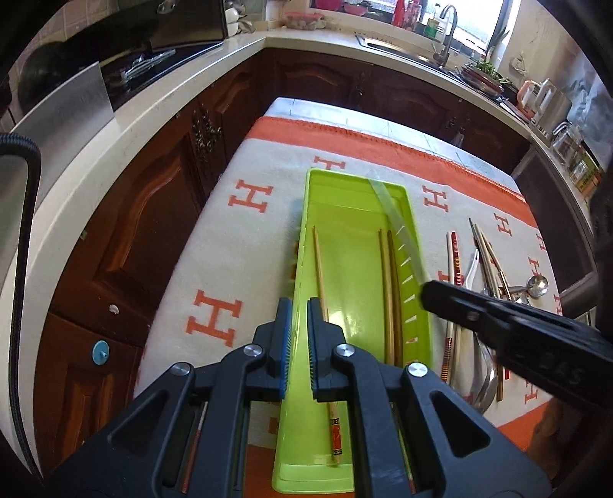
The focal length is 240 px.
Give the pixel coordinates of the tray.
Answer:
(307, 230)

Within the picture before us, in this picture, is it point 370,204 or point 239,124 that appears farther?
point 239,124

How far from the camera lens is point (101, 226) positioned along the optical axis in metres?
0.207

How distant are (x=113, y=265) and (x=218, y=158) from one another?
36.2 centimetres

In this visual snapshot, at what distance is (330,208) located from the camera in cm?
27.8

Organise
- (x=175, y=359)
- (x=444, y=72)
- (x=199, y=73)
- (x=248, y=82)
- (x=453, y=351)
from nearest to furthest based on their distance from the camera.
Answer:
(x=175, y=359)
(x=453, y=351)
(x=199, y=73)
(x=248, y=82)
(x=444, y=72)

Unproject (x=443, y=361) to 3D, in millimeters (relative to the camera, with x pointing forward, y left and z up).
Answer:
(192, -151, -128)

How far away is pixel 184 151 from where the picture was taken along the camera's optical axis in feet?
1.233

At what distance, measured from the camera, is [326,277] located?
0.758 feet

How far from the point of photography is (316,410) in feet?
0.529

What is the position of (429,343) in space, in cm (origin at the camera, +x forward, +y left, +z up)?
(15.7, -10.5, -8.4)

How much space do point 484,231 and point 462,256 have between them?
94 mm

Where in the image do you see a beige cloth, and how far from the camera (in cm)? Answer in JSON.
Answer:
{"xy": [238, 249], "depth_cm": 23.9}

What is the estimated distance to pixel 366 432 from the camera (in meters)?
0.043

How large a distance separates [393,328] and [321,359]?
0.159m

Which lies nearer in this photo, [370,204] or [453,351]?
[453,351]

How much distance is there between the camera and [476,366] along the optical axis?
0.614 ft

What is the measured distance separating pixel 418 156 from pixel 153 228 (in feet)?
1.577

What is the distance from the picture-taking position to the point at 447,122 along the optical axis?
65.6 cm
